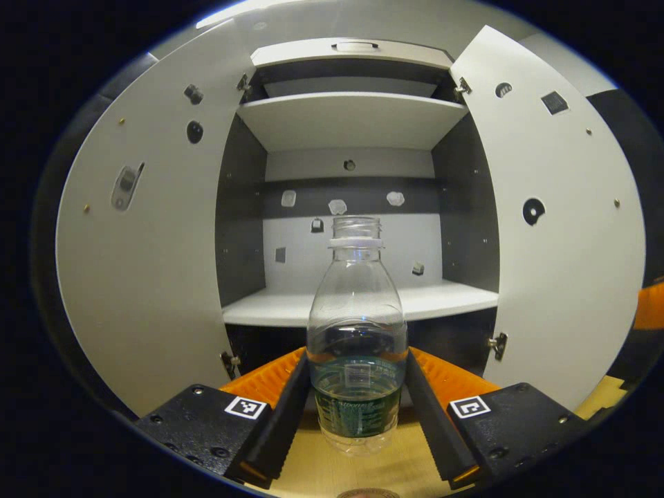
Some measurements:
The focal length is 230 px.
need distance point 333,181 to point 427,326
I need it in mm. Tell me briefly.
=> The real-world distance between point 333,181 and point 427,326 is approximately 506 millimeters.
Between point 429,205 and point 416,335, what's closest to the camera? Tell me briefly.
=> Between point 429,205 and point 416,335, the lens is nearest to point 416,335.
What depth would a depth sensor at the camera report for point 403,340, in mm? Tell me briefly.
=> The camera sees point 403,340 at a depth of 111 millimeters.
